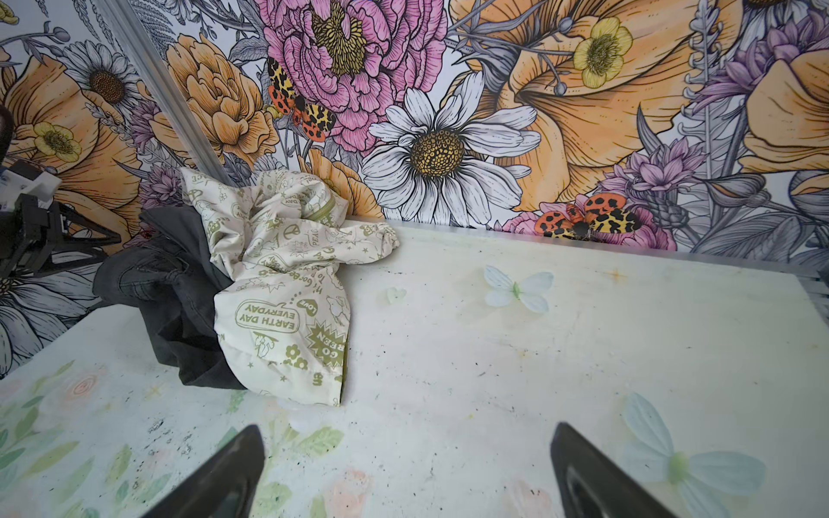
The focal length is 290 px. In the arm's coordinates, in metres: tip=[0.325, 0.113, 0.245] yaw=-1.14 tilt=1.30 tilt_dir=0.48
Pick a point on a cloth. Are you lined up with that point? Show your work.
Cloth: at (280, 247)
Going straight down, the gripper lands: below the image
Offset right in the image ≈ -0.225 m
Offset up in the image ≈ 0.338 m
Image right, in the arm's axes = (cos(yaw), sin(yaw)) = (cos(-1.14), sin(-1.14)) = (0.418, -0.909)
Image up, in the arm's axes = (-sin(yaw), cos(yaw)) = (0.909, 0.418)
Move = offset right × image right + offset up × image up = -0.225 × (0.418, -0.909) + 0.338 × (0.909, 0.418) = (0.213, 0.346) m
Target = tip + move = (0.325, 0.113) + (0.213, 0.346) = (0.538, 0.459) m
Length of the move = √(0.213² + 0.346²) = 0.406 m
Lined up (within 0.02 m)? 0.406 ≥ 0.02, so no
